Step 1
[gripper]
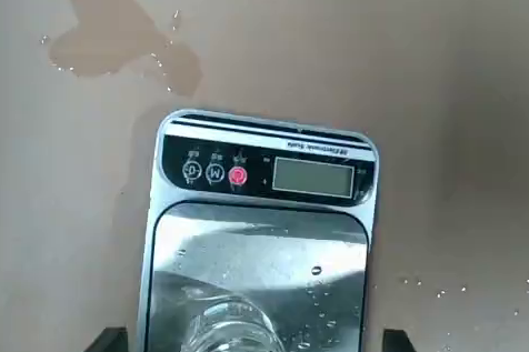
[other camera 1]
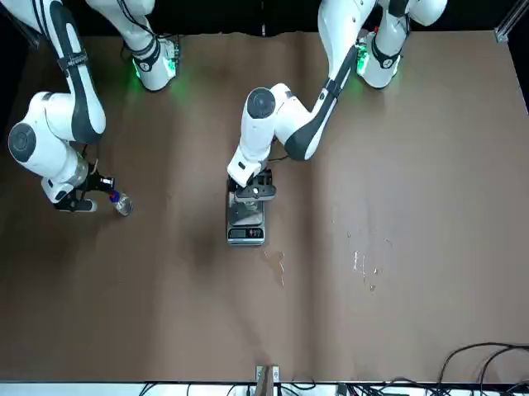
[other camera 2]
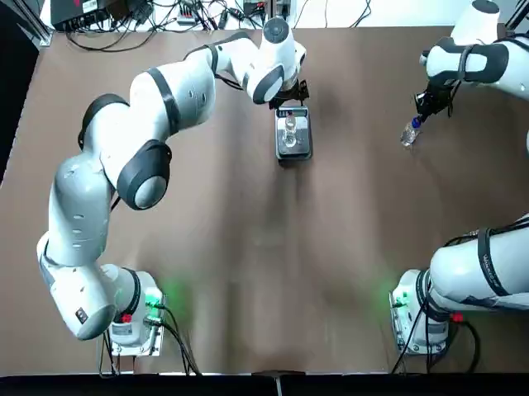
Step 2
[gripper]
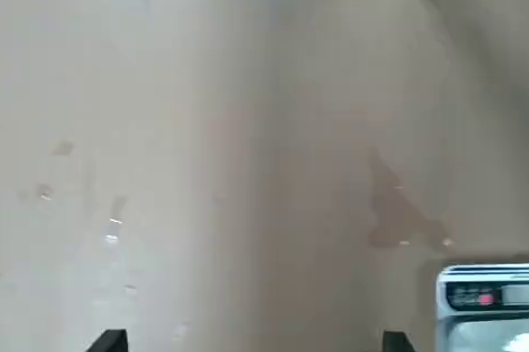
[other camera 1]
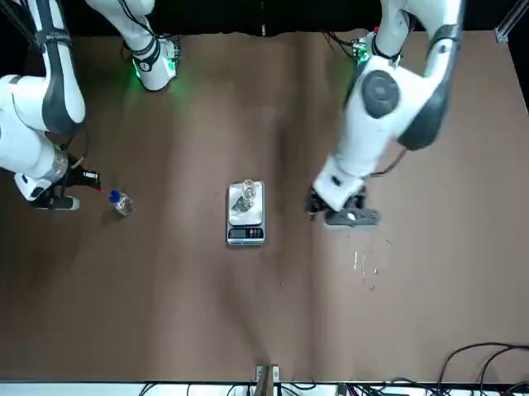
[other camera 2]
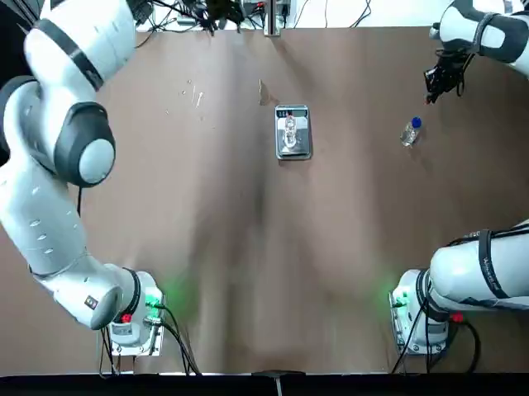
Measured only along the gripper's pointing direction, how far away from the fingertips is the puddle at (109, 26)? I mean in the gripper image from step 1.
That'd be 14.2 centimeters.

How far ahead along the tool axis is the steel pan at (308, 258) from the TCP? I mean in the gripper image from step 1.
11.7 centimeters from the fingertips.

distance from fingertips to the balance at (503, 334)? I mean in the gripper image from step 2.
40.3 centimeters in a straight line.

